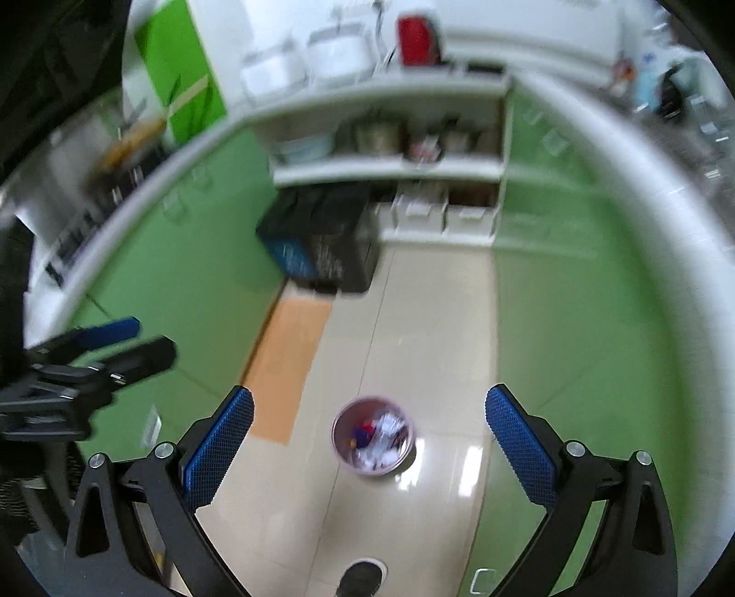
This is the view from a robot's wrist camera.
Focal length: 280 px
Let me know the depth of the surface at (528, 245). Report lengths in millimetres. 572 mm
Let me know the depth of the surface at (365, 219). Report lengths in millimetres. 1011 mm
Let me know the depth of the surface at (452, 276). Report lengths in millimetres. 1145 mm
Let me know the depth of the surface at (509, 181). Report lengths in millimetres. 744 mm
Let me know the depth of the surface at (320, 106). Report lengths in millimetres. 1012 mm
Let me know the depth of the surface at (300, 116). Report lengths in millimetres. 1071 mm
